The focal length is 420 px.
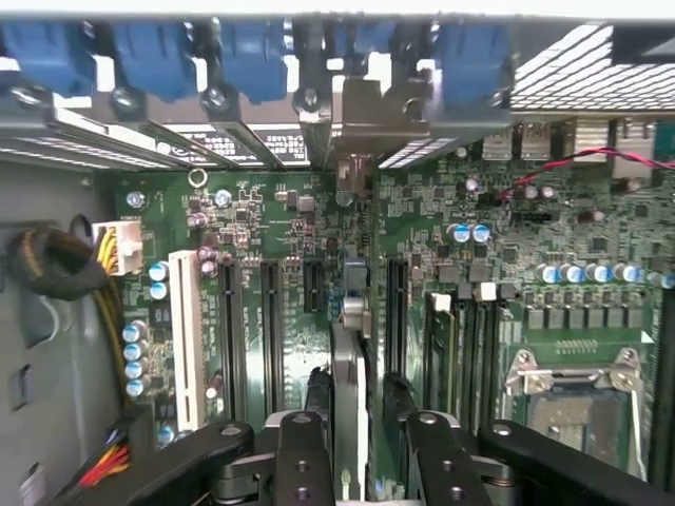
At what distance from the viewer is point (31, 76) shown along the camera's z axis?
80 millimetres

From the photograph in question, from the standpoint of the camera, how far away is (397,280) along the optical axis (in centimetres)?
19.8

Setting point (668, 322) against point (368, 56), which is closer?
point (368, 56)

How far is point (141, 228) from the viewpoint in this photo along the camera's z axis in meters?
0.199

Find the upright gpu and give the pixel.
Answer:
[352, 358]

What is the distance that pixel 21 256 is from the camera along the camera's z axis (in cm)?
13.7

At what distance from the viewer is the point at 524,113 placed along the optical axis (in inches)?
6.47

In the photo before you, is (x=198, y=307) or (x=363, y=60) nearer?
(x=363, y=60)

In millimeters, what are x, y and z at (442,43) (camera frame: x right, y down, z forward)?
(20, -41, 78)

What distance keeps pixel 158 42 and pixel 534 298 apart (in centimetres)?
19.9

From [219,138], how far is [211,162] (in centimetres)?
6.1

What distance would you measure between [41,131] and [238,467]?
88mm

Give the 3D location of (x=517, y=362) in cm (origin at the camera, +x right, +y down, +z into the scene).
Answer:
(9.3, 5.4, 21.3)

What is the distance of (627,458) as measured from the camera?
8.69 inches

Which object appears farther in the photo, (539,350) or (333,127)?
(539,350)

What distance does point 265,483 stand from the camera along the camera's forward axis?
9.4cm

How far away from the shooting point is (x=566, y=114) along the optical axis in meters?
0.165

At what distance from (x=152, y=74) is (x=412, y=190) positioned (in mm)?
143
